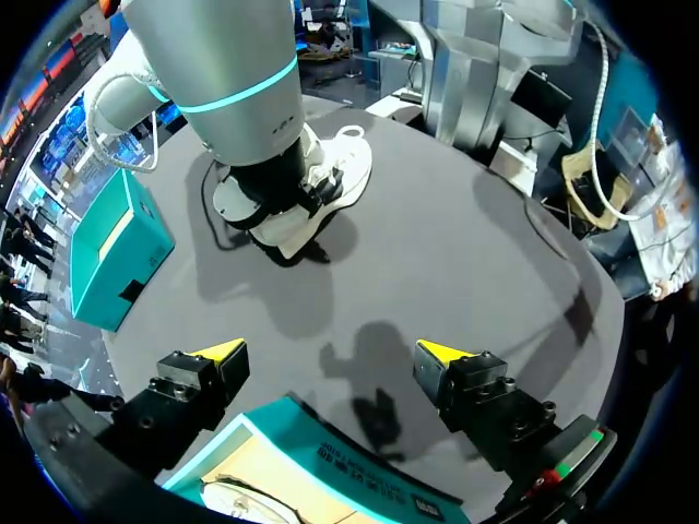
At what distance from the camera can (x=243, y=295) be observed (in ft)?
1.203

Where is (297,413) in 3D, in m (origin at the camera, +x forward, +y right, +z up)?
(0.257, -0.058, -0.206)

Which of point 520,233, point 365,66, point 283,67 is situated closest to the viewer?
point 283,67

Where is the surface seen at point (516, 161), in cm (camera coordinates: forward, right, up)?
(73.4, 77.5, 43.9)

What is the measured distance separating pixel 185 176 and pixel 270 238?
1.490 feet

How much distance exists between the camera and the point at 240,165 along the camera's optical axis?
172mm

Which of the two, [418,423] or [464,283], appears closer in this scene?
[418,423]

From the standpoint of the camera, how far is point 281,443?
160 mm

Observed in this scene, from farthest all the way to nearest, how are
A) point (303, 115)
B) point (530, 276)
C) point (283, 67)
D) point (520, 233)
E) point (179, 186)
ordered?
point (179, 186), point (520, 233), point (530, 276), point (303, 115), point (283, 67)

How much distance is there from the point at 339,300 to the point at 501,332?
277mm

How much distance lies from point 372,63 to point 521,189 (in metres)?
2.380

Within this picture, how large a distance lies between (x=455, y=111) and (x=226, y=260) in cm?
82.6

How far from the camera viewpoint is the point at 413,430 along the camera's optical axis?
25.5 cm

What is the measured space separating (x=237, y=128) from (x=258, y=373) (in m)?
0.328

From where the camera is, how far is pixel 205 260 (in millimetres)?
403

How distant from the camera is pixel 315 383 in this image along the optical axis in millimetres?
300

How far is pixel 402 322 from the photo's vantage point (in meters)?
0.326

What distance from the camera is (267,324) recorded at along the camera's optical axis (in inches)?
13.48

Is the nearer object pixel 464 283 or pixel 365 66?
pixel 464 283

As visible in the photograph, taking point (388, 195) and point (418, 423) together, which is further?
point (388, 195)

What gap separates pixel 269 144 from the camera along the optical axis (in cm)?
15.9

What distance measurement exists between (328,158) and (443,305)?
297 millimetres

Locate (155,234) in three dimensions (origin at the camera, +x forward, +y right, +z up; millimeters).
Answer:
(366, -387, 54)
